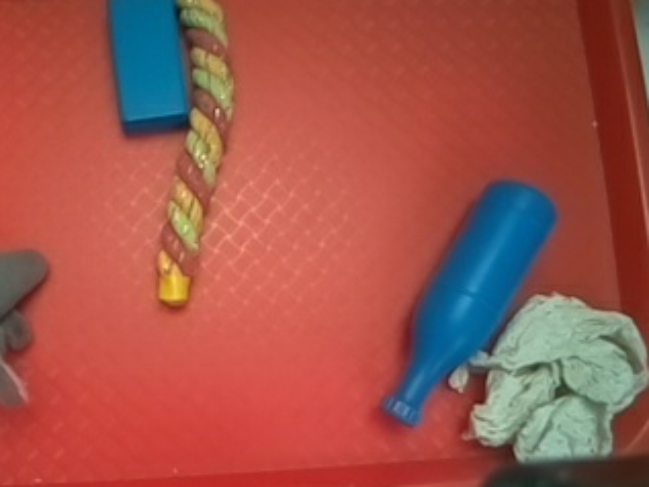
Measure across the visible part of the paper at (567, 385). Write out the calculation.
Physical span ≈ 6.1 cm
Edge pixels: (488, 352), (626, 410)
Apparent span = sqrt((626 - 488)^2 + (410 - 352)^2) = 150 px
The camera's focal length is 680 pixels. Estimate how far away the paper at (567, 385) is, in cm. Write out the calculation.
Distance = focal length * physical span / apparent span = 680 * 6.1 / 150 = 27.7 cm
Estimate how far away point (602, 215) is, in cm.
30.0
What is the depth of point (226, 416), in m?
0.29
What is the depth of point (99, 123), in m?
0.30
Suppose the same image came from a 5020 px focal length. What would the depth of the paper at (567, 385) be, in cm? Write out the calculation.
Distance = focal length * physical span / apparent span = 5020 * 6.1 / 150 = 204.1 cm
